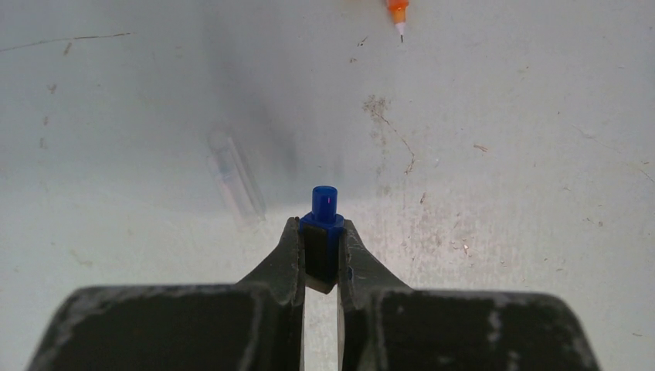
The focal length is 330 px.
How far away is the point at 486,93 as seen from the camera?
155 millimetres

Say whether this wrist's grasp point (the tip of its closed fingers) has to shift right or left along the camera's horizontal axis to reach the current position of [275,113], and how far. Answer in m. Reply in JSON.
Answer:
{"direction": "left", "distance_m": 0.023}

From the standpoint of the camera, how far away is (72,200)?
163 mm

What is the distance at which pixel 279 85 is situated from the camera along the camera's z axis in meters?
0.150

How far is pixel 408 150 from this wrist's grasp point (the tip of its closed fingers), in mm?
55

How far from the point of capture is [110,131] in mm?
154

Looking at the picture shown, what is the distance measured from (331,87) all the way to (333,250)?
0.248ft

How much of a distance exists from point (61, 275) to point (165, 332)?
0.195 meters

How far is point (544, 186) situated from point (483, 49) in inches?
3.08

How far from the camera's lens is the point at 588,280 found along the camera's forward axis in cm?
19.0

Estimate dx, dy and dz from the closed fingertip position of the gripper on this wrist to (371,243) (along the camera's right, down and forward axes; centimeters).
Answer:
(2.4, 1.3, 2.8)

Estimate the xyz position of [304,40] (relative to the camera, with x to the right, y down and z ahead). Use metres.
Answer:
(-0.011, -0.064, 0.145)

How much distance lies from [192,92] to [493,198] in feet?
0.513

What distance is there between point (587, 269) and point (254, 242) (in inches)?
7.39

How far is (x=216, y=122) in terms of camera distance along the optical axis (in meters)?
0.154

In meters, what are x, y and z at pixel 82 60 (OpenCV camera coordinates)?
(-0.108, -0.055, 0.144)

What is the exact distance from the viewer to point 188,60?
146 mm

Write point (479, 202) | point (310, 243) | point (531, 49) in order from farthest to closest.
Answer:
point (479, 202), point (531, 49), point (310, 243)

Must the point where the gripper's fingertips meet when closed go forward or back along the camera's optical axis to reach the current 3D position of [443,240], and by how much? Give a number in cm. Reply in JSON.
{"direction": "forward", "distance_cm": 2.9}

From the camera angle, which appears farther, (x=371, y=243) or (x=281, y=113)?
(x=371, y=243)

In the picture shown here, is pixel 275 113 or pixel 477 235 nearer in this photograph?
pixel 275 113

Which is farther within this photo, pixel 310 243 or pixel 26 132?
pixel 26 132

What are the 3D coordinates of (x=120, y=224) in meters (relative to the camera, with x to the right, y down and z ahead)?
(-0.107, 0.019, 0.168)

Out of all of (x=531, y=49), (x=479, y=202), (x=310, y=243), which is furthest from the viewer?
(x=479, y=202)

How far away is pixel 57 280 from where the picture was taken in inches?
6.93

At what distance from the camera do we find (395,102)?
0.508 ft

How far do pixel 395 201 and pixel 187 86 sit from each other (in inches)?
4.46
